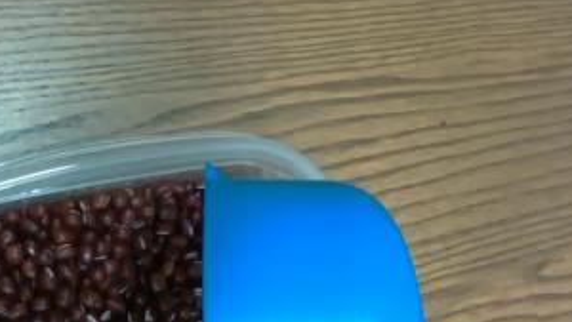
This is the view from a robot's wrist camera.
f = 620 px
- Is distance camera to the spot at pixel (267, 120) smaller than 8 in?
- No
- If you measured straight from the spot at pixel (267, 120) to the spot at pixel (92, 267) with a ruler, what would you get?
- They're about 4.7 in apart.
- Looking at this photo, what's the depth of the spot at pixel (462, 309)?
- About 13.4 in.
